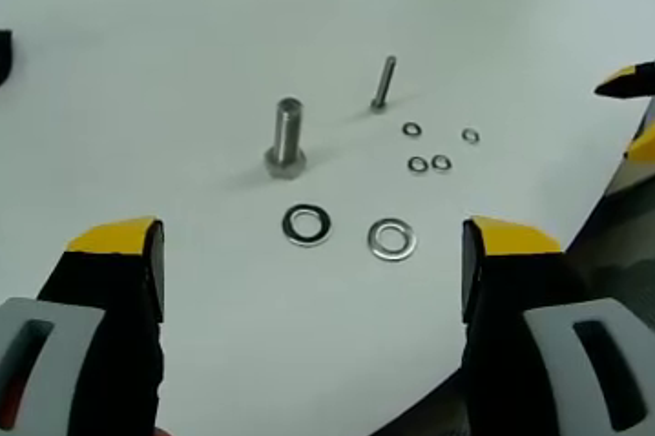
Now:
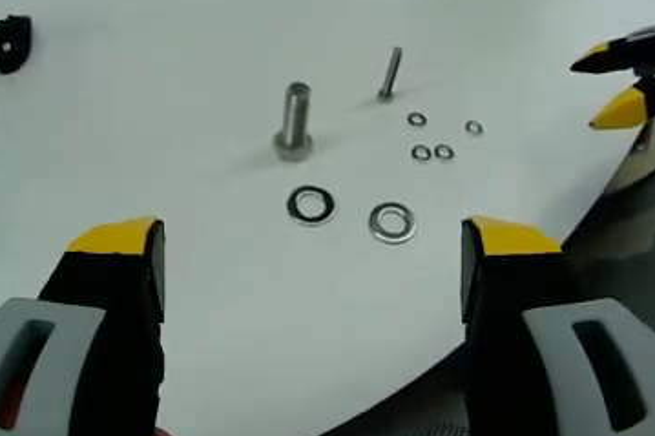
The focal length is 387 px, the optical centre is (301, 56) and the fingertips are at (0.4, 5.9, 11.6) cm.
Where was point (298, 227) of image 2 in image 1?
[294, 247]
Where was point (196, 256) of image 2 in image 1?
[191, 275]
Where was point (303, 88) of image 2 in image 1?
[295, 104]
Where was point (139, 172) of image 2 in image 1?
[127, 189]
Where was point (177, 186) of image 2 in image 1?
[169, 199]
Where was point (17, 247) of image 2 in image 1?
[4, 266]
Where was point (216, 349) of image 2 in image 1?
[216, 370]
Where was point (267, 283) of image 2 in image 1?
[264, 306]
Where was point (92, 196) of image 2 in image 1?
[79, 214]
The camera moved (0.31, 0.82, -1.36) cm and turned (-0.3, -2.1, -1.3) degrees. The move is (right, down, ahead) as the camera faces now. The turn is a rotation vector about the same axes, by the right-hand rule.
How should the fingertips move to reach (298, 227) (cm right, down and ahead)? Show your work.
Same point in image 1: (294, 247)
Lens distortion: too large to triangulate
Estimated depth ≈ 26.4 cm
Right of the camera ≈ -0.3 cm
Down from the camera ≈ 12.5 cm
From the fingertips = (right, down, depth) − fingertips = (-0.3, 12.5, 26.4) − (0.4, 5.9, 11.6) = (-0.7, 6.6, 14.8) cm
Would closing now pinch that exact spot? no
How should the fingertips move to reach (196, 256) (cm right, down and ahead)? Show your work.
Same point in image 1: (191, 275)
Lens distortion: too large to triangulate
Estimated depth ≈ 23.5 cm
Right of the camera ≈ -7.3 cm
Down from the camera ≈ 13.9 cm
From the fingertips = (right, down, depth) − fingertips = (-7.3, 13.9, 23.5) − (0.4, 5.9, 11.6) = (-7.7, 8.0, 11.9) cm
Would closing now pinch that exact spot? no
